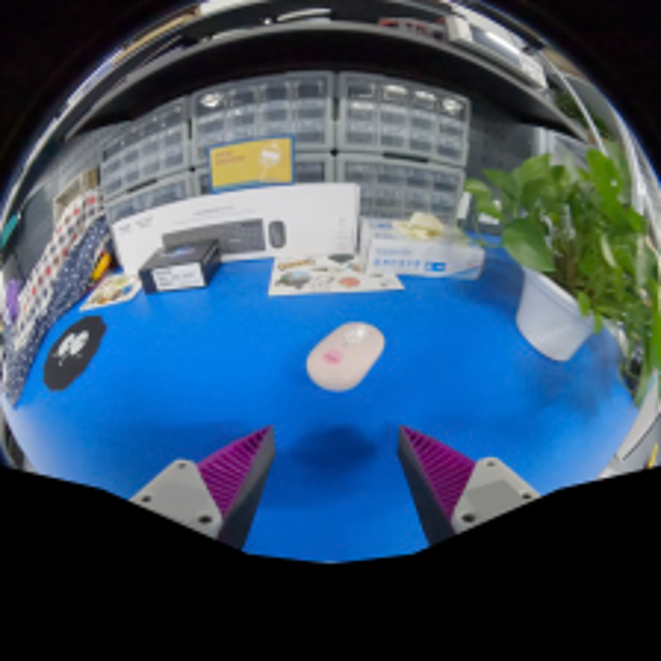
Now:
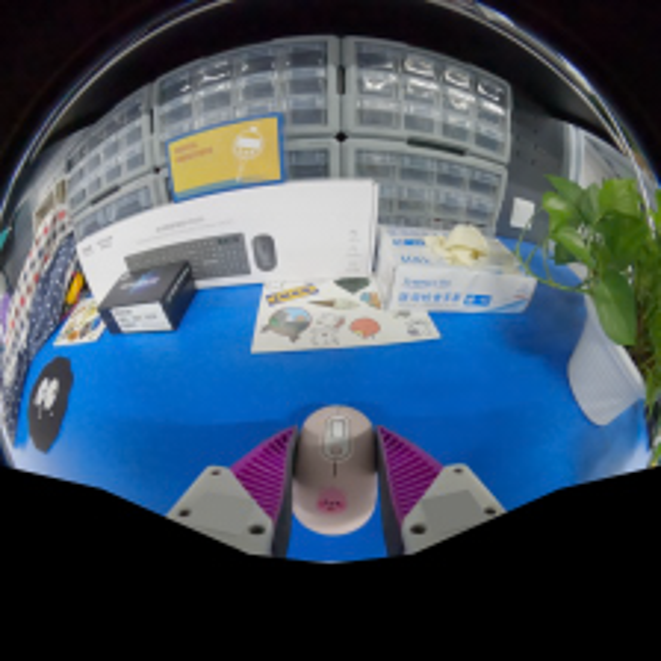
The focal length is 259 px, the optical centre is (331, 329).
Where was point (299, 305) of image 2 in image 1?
[302, 270]
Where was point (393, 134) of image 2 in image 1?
[372, 149]
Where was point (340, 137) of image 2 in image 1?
[334, 152]
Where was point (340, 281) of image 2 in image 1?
[332, 257]
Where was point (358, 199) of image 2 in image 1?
[345, 197]
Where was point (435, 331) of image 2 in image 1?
[400, 285]
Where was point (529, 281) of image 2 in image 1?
[478, 253]
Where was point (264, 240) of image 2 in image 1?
[277, 225]
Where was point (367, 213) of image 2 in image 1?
[352, 208]
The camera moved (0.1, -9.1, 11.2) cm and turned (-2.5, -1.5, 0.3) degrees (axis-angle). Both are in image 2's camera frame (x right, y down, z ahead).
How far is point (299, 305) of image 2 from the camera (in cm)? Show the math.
In image 1: (302, 270)
Lens distortion: small
Without the rotation = (302, 270) rotated by (2.5, 1.5, -0.3) degrees = (308, 258)
Parallax in y = 258 − 305 = -47 px
Pixels from centre = 258 − 329 = -71 px
Depth = (focal length × move down − pixels from centre × move ahead) / parallax = (259 × (-9.1) − (-71) × 11.2) / (-47) = (-2356.9 − (-795.2)) / (-47) = -1561.7 / (-47) = 33.2 cm
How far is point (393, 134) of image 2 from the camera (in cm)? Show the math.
In image 1: (372, 149)
Lens distortion: too large to triangulate
Depth ≈ 27.7 cm
